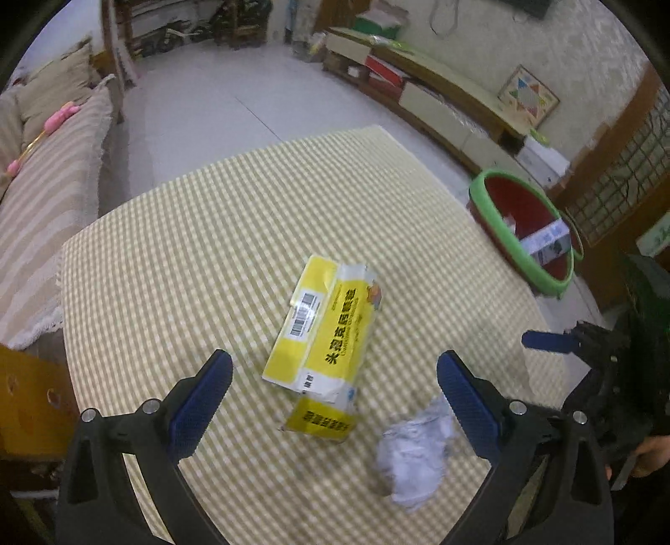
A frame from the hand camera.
Depth estimate for the tabletop at (209, 235), please. Answer: About 24.3cm
whats closer to the camera the paper ball at (412, 465) or point (434, 216) Answer: The paper ball at (412, 465)
between point (267, 99) and the yellow box at (324, 336) which is further from camera Answer: Point (267, 99)
